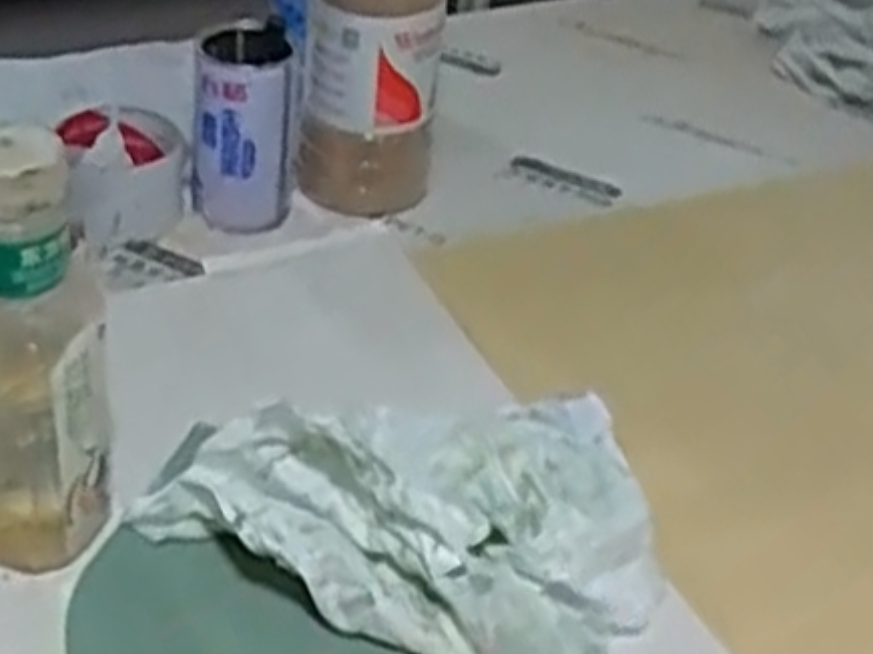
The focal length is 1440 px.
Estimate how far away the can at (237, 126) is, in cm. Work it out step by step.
Edge pixels: (246, 21), (238, 234)
Real size ~ 13.4 cm
Size in the image = sqrt((246 - 238)**2 + (234 - 21)**2) = 213 px
Depth = focal length * real size / size in the image = 1440 * 13.4 / 213 = 90.6 cm
